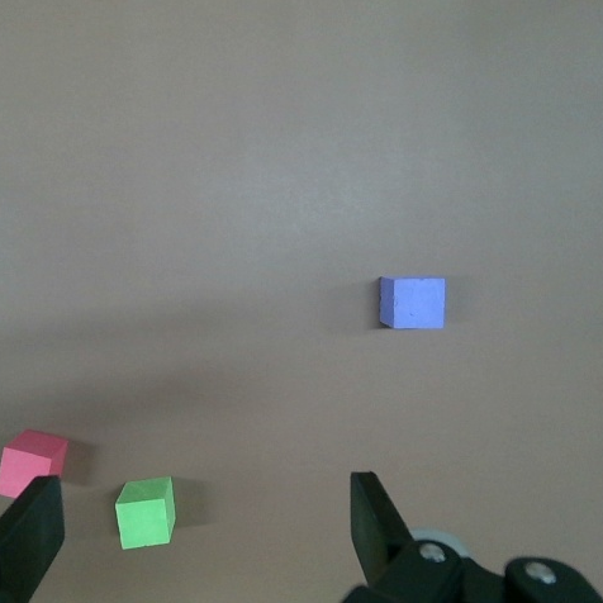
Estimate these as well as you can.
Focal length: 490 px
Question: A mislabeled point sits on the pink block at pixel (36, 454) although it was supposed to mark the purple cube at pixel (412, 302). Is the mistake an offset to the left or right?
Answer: left

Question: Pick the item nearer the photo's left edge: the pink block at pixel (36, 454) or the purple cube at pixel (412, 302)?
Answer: the pink block

